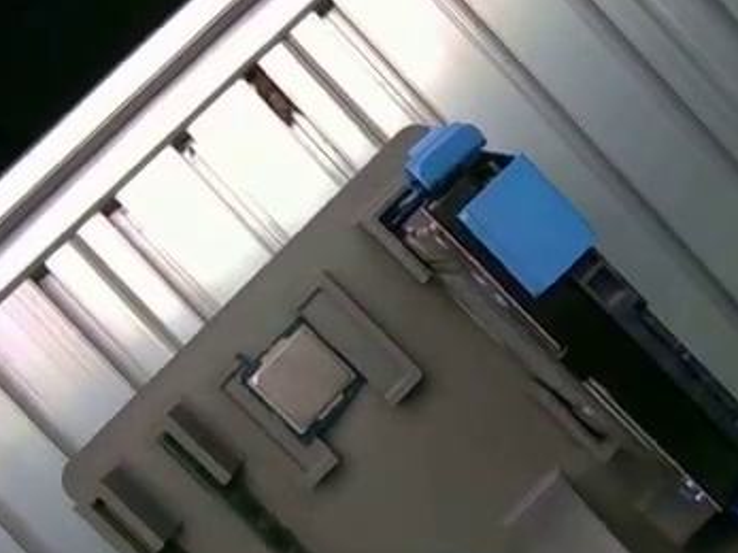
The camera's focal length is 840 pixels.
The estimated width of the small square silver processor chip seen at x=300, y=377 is 3.4 cm.
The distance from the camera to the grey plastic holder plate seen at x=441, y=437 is 34.2 cm.
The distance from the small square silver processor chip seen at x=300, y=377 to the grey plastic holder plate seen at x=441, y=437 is 6.2 cm.
